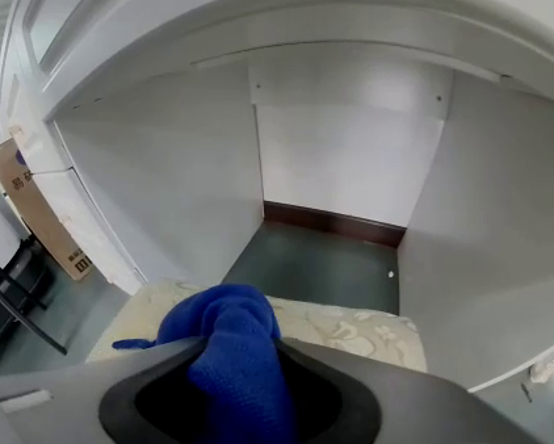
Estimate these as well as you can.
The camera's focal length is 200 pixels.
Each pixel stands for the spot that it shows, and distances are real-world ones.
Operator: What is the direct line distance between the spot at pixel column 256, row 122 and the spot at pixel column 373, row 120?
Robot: 37.6 centimetres
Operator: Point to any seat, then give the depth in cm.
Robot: column 355, row 330, 11.7 centimetres
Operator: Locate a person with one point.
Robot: I don't see any person in this image.
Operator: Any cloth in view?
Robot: yes
